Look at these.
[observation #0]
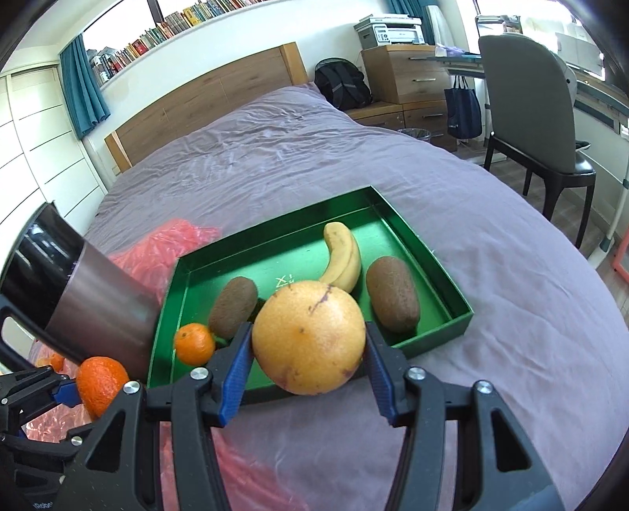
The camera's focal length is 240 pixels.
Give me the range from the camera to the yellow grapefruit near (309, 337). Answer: 3.5 inches.
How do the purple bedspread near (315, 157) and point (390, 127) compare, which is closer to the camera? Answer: The purple bedspread near (315, 157).
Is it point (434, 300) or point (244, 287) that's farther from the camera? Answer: Point (244, 287).
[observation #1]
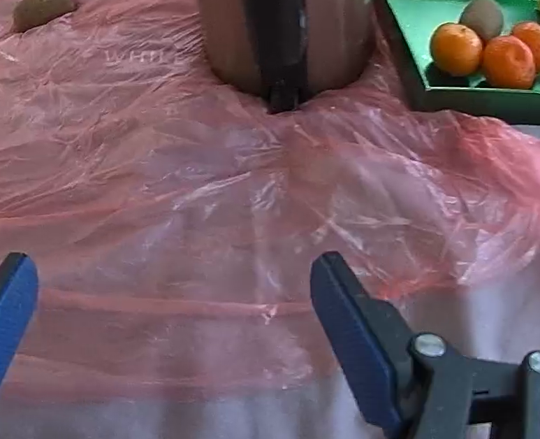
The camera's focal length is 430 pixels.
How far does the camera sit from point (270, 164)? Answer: 10.4 inches.
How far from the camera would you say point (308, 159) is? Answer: 10.3 inches.
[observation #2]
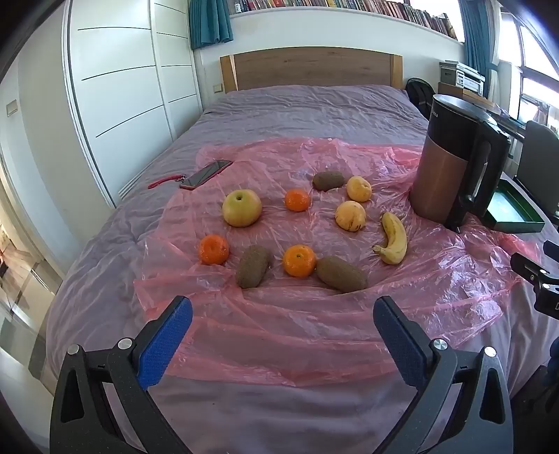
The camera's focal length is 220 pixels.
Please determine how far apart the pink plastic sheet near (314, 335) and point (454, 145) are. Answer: 13.7 inches.
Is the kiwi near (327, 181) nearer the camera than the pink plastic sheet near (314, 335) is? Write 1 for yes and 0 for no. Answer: 0
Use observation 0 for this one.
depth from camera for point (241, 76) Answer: 47.7 inches.
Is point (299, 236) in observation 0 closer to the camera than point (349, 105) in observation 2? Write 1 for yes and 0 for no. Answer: 1
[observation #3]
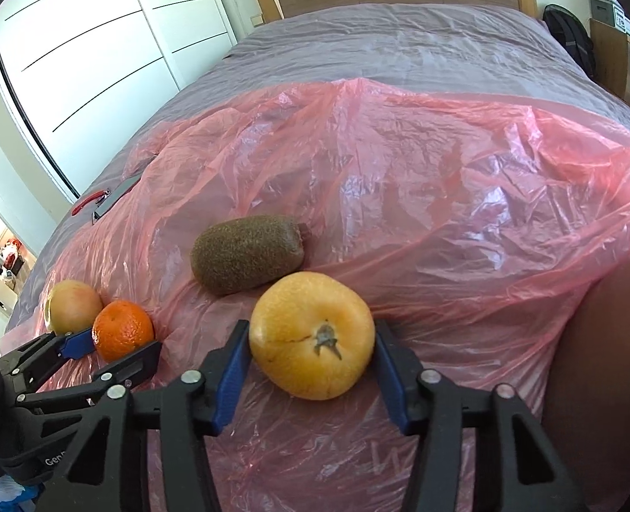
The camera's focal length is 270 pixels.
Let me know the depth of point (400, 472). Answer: 3.0 inches.
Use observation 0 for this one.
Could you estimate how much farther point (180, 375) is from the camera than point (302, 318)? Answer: 4.9 inches.
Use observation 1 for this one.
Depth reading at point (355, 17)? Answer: 11.1 inches.
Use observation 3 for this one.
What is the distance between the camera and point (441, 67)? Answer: 12.0 inches.
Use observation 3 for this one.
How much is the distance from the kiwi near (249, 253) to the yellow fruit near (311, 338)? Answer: 2.5 inches.
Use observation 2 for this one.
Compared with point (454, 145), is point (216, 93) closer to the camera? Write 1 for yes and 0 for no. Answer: 0
